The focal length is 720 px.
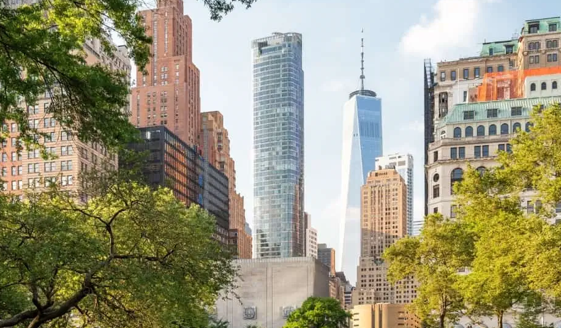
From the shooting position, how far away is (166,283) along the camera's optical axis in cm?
2705

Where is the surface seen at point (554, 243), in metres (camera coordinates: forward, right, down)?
(40.78, 15.36, 4.47)

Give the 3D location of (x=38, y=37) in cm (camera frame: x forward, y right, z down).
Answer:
(1852, -626, -329)

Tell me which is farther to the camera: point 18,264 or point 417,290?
point 417,290

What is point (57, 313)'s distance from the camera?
29.0m

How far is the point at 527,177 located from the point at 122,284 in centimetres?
3151

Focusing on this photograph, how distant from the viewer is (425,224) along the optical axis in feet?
259

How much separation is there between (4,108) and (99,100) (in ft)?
10.8

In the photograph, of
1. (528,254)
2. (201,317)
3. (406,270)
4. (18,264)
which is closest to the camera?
(18,264)

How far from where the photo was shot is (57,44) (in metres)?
19.1

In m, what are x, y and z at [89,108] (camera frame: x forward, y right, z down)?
(19.74, -5.25, -1.52)

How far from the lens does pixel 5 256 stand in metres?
26.3

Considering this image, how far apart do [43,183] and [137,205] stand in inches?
152

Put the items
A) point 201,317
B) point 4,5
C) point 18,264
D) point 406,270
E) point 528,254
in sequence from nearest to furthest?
point 4,5 → point 18,264 → point 528,254 → point 201,317 → point 406,270

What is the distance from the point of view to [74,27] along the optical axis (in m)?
20.7

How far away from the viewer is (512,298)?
2434 inches

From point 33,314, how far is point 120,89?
46.3ft

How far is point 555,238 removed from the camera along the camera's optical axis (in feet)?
133

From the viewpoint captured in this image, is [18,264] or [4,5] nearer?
[4,5]

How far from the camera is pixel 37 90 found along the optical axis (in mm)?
19689

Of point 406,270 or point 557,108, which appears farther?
point 406,270

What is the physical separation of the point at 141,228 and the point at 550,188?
26652 mm

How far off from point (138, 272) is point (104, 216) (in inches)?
329
